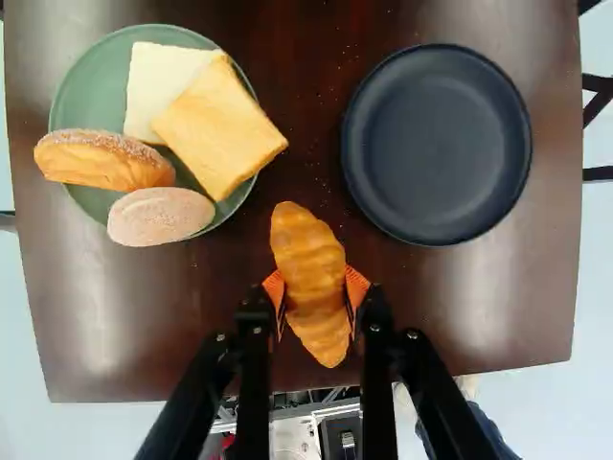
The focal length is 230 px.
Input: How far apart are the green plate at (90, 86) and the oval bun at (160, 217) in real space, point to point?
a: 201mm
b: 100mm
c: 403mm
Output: a
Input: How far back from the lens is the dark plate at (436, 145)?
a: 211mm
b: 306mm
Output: b
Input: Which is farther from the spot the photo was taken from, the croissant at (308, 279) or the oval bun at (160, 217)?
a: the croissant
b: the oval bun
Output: b
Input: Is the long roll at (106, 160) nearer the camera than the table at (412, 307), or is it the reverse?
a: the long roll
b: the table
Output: a
